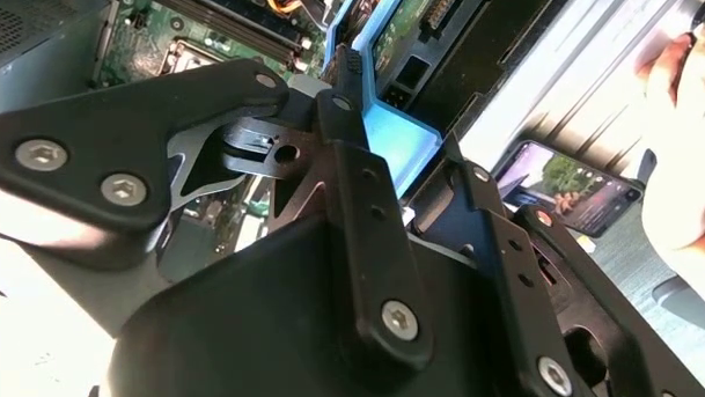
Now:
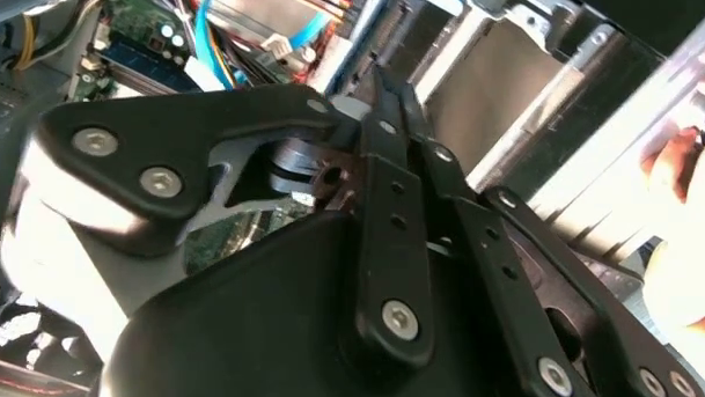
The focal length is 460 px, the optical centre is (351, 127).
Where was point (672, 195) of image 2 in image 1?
[667, 99]
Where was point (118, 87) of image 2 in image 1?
[155, 7]
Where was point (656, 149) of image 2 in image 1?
[651, 58]
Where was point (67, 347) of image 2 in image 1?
hidden
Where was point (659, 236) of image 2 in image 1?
[656, 148]
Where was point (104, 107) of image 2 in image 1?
on the gripper
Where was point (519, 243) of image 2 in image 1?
on the gripper
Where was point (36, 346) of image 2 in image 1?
hidden
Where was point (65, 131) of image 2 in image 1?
on the gripper
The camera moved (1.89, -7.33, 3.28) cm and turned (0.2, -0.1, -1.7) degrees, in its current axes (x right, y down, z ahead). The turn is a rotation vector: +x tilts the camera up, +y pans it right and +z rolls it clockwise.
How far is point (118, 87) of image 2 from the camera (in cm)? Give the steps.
In image 1: (155, 7)
Lens distortion: small
With the camera's turn undone = (155, 7) rotated by (-0.2, 0.1, 1.7) degrees = (160, 3)
Parallax in y = 3 - 87 = -84 px
Pixels from centre = 3 - 127 = -124 px
Depth = (focal length × move down - pixels from centre × move ahead) / parallax = (460 × (-7.33) - (-124) × 3.28) / (-84) = (-3371.8 - (-406.72)) / (-84) = -2965.08 / (-84) = 35.3 cm
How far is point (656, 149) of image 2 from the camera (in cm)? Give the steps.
In image 1: (651, 58)
Lens distortion: small
With the camera's turn undone = (651, 58) rotated by (-0.2, 0.1, 1.7) degrees = (654, 69)
Parallax in y = 69 - 149 = -80 px
Pixels from centre = 69 - 127 = -58 px
Depth = (focal length × move down - pixels from centre × move ahead) / parallax = (460 × (-7.33) - (-58) × 3.28) / (-80) = (-3371.8 - (-190.24)) / (-80) = -3181.56 / (-80) = 39.8 cm
